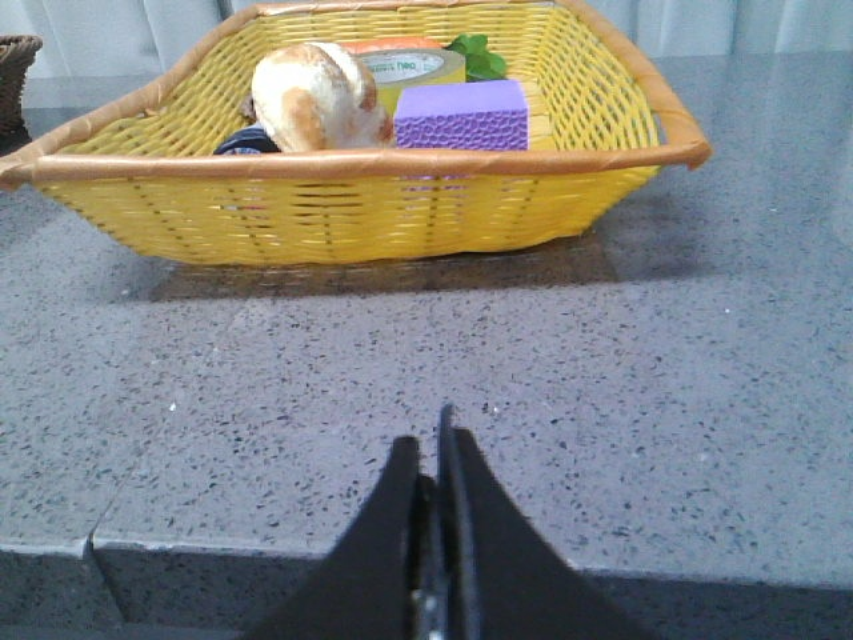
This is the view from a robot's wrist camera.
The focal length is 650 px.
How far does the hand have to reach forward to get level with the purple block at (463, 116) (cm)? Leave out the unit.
20.3

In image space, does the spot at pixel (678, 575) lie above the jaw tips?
no

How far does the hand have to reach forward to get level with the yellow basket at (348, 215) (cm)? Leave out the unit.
17.8

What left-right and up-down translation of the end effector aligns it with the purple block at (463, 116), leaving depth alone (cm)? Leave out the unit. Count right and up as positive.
(1.3, 4.7)

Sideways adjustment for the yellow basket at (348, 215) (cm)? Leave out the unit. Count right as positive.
-3.6

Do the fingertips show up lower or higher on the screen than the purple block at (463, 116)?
lower

